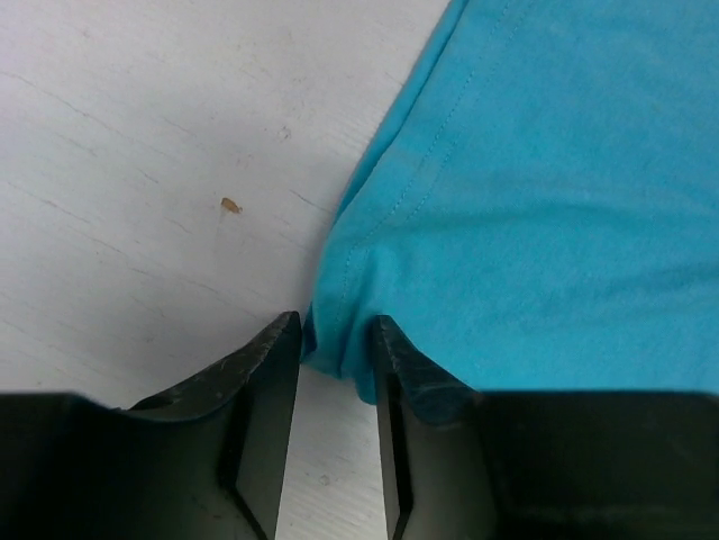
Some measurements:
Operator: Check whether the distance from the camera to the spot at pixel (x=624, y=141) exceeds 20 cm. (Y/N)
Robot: N
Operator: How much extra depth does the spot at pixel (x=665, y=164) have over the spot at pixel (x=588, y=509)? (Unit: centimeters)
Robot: Estimated 11.9 cm.
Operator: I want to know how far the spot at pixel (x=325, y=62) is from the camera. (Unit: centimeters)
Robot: 13.9 cm.
